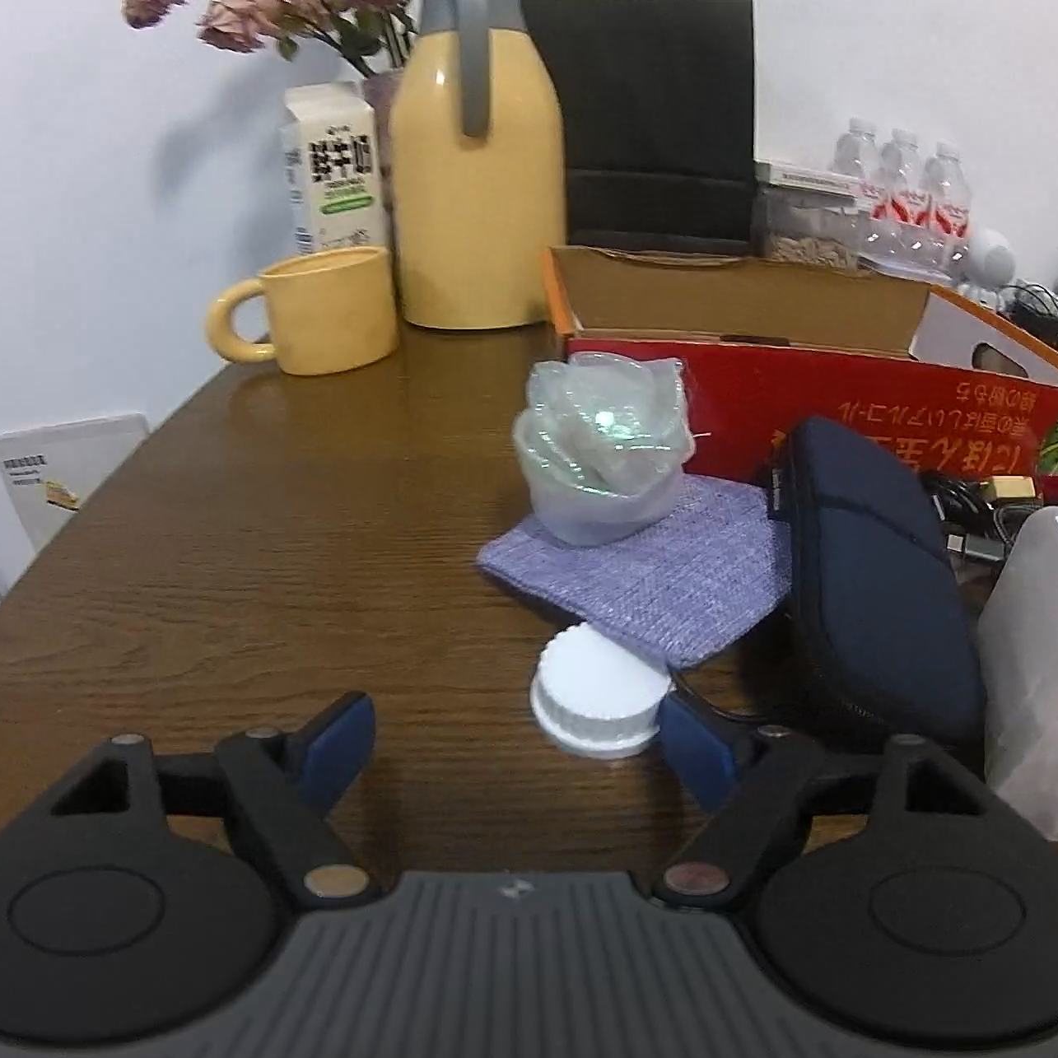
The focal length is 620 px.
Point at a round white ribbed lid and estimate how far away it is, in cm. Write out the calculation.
Pixel: (598, 701)
Edges: (564, 749), (626, 649)
Size in the image = sqrt((626 - 564)^2 + (749 - 649)^2) = 118 px
Real size: about 3.2 cm
Depth = focal length * real size / size in the image = 620 * 3.2 / 118 = 16.8 cm
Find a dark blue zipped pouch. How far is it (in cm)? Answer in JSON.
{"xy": [873, 577], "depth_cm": 15.3}
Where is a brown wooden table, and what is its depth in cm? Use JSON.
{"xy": [235, 561], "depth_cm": 23.6}
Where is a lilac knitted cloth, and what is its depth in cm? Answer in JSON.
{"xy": [654, 569], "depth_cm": 18.4}
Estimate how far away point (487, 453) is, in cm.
29.7
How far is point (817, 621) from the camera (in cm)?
14.3
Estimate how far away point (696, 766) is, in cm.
12.0
